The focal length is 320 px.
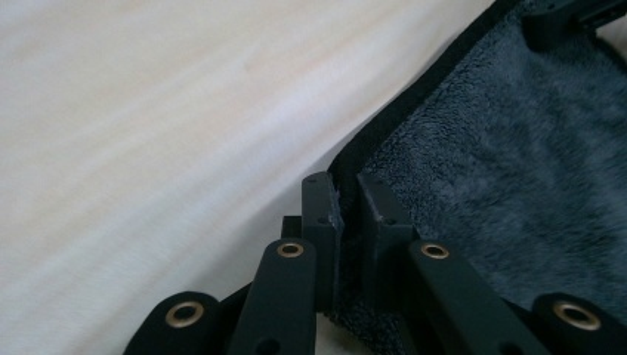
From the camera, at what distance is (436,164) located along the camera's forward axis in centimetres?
13.2

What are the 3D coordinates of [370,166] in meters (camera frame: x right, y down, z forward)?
(0.021, -0.004, 0.119)

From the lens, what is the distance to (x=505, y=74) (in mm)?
169

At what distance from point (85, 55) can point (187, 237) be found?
0.103 meters

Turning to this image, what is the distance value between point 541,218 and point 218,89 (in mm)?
150

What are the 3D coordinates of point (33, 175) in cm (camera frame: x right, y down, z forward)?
(-10.4, -0.1, 11.8)

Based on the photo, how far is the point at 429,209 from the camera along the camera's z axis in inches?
4.85

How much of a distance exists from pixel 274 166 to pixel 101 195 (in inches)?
2.55

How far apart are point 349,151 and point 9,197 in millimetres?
123

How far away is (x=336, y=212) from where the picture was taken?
0.086 metres

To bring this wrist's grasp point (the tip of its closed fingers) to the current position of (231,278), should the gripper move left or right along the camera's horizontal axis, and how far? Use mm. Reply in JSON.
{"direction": "left", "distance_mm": 38}

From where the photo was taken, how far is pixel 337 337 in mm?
88

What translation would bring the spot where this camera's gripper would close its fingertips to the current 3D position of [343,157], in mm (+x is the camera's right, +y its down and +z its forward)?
(2, -15, 7)

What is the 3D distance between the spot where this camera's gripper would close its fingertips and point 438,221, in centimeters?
4.1

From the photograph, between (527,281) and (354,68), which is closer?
(527,281)

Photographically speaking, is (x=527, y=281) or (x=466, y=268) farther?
(x=527, y=281)

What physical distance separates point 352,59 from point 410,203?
0.087 meters

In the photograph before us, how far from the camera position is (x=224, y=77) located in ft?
0.496

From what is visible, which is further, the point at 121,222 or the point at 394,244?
the point at 121,222

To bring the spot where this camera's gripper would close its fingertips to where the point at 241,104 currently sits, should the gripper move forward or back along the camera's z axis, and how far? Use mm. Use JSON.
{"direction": "forward", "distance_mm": 32}

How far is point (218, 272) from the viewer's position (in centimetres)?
11.0

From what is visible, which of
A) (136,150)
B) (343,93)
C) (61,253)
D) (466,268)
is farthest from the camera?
(343,93)

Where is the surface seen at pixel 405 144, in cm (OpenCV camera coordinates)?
(3.8, -1.4, 13.2)

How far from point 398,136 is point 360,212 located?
0.166 feet

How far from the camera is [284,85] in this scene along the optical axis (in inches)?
6.05

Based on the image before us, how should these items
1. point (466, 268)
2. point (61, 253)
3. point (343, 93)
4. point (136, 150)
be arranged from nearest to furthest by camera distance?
point (466, 268)
point (61, 253)
point (136, 150)
point (343, 93)

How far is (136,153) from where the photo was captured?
5.01 inches
